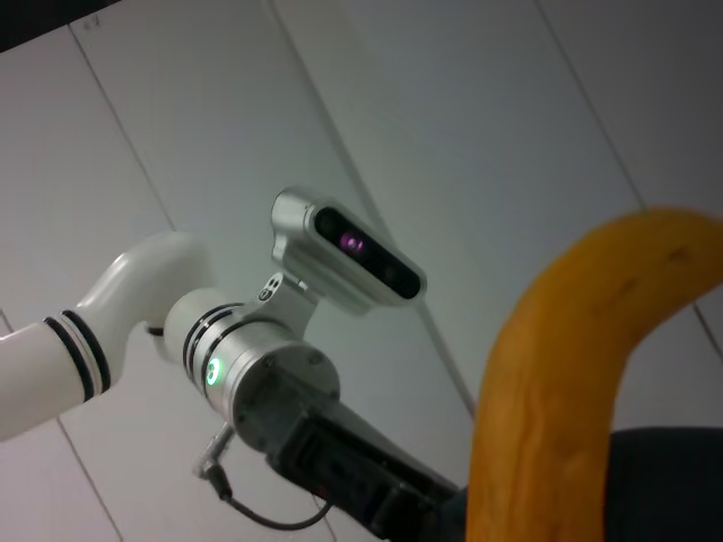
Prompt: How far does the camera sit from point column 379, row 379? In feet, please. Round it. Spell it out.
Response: five feet

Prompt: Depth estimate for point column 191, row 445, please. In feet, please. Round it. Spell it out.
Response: five feet

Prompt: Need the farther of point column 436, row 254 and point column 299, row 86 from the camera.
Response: point column 299, row 86

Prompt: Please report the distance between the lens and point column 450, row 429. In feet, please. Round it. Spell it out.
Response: five feet

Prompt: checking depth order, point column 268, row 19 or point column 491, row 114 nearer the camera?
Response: point column 491, row 114

